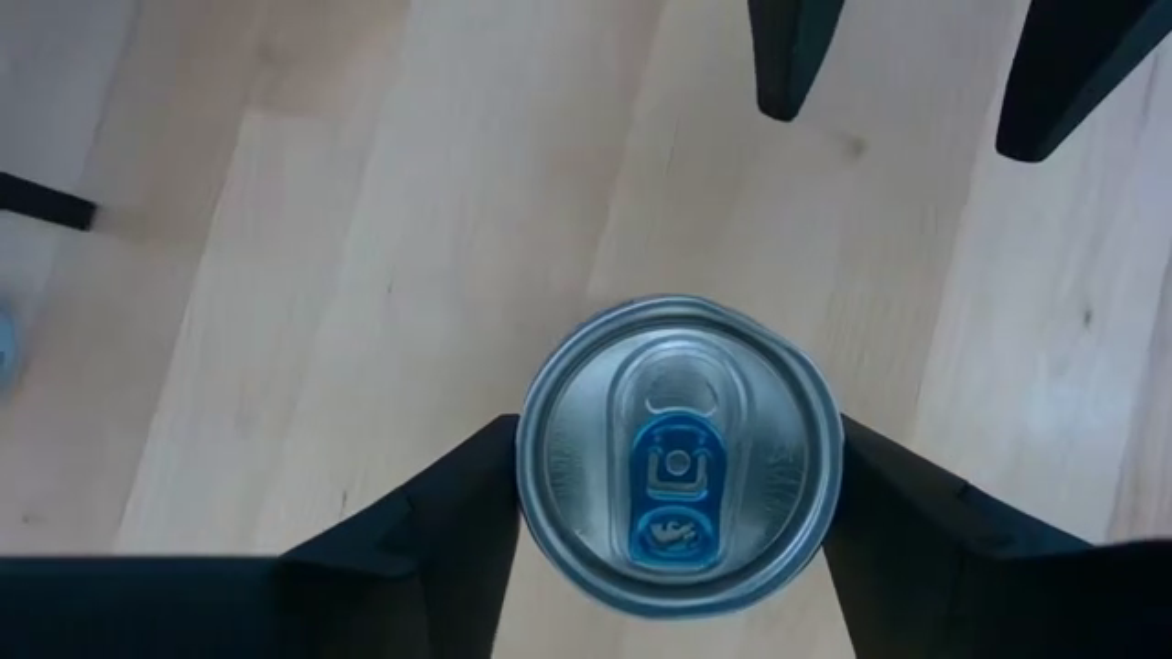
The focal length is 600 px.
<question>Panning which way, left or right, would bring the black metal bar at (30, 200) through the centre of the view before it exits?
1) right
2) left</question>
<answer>2) left</answer>
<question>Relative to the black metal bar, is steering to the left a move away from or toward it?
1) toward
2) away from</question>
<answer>1) toward</answer>
